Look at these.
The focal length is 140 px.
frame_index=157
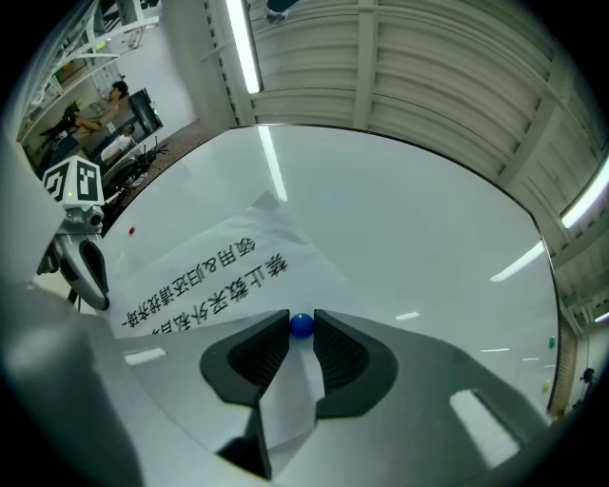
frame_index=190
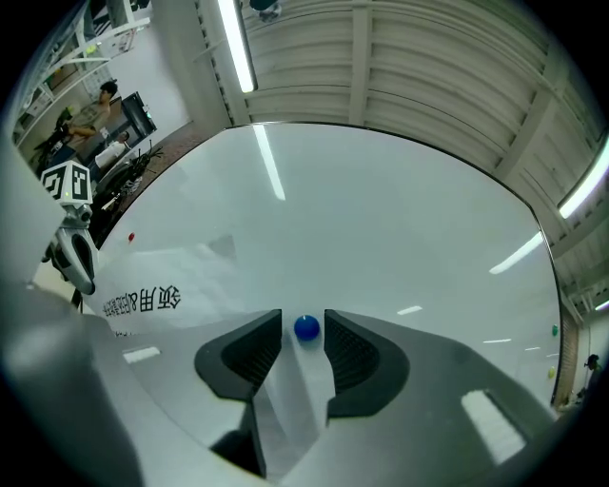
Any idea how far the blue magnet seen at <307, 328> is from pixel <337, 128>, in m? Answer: 0.441
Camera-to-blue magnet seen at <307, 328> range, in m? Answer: 0.094
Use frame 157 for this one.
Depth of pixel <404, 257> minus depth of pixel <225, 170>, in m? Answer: -0.137
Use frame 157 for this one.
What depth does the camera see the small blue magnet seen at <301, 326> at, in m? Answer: 0.100
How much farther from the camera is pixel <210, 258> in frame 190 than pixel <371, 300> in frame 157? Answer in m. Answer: 0.039
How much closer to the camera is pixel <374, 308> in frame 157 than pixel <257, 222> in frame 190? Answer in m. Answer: 0.061
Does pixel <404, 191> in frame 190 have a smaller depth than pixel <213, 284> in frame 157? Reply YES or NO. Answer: NO
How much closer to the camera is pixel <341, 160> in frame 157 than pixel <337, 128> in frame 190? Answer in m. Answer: 0.092
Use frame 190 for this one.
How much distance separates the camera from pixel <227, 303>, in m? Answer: 0.117
